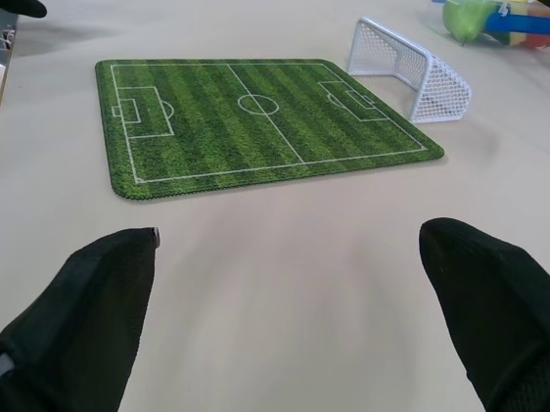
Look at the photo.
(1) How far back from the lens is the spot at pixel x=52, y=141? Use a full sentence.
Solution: From the viewpoint of this photo, the spot at pixel x=52, y=141 is 235 mm away.
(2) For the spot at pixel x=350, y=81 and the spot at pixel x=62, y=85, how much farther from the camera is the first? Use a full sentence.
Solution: How much farther the spot at pixel x=350, y=81 is than the spot at pixel x=62, y=85 from the camera: 79 mm.
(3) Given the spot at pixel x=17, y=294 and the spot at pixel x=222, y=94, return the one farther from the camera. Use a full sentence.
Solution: When the spot at pixel x=17, y=294 and the spot at pixel x=222, y=94 are compared by camera distance, the farther is the spot at pixel x=222, y=94.
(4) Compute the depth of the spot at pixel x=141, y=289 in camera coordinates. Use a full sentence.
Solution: The spot at pixel x=141, y=289 lies at roughly 87 mm from the camera.
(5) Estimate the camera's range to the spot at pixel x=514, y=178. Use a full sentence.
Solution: Relative to the camera, the spot at pixel x=514, y=178 sits at a depth of 272 mm.
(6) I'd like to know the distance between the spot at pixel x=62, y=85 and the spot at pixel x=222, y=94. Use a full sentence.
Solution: The distance separating the spot at pixel x=62, y=85 and the spot at pixel x=222, y=94 is roughly 122 mm.
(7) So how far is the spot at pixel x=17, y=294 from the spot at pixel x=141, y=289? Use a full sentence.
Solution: The spot at pixel x=141, y=289 lies at a distance from the spot at pixel x=17, y=294 of about 96 mm.
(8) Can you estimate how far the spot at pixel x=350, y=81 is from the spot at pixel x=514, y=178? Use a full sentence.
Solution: The 3D distance between the spot at pixel x=514, y=178 and the spot at pixel x=350, y=81 comes to 172 mm.
